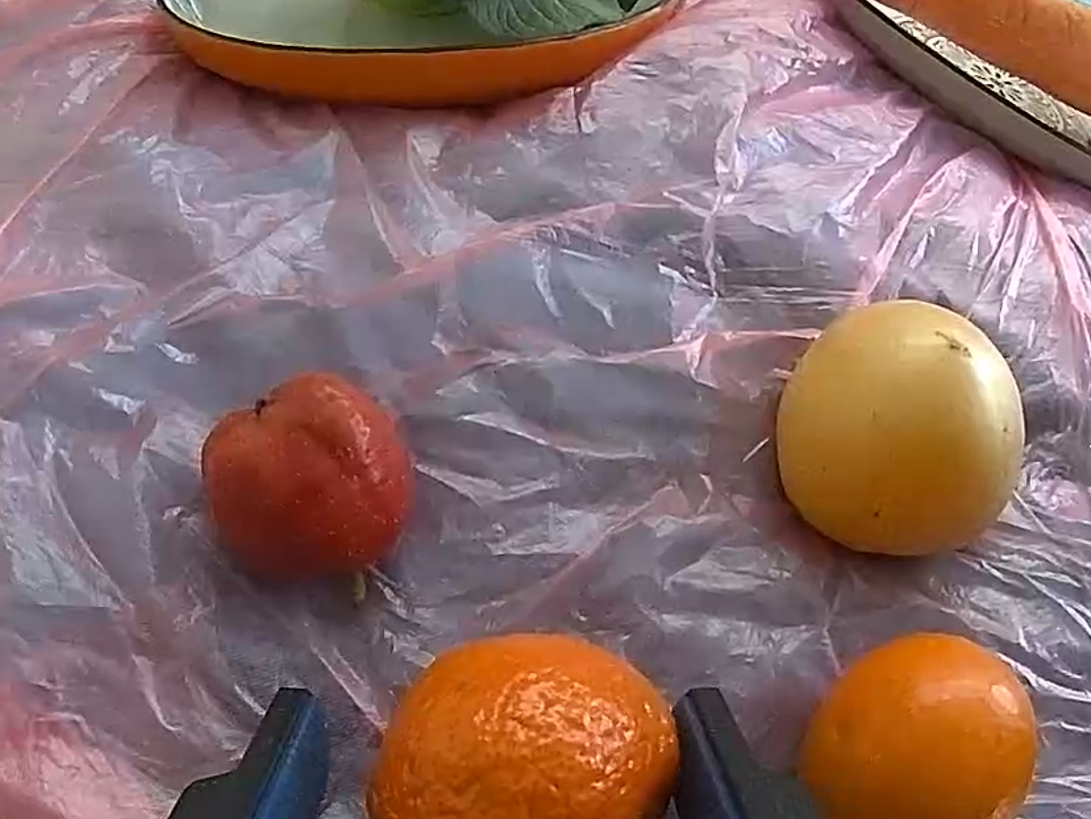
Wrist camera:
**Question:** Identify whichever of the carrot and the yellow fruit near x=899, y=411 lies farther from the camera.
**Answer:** the carrot

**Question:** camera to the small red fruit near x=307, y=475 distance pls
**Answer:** 11.8 cm

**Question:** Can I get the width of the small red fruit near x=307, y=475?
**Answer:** 3.3 cm

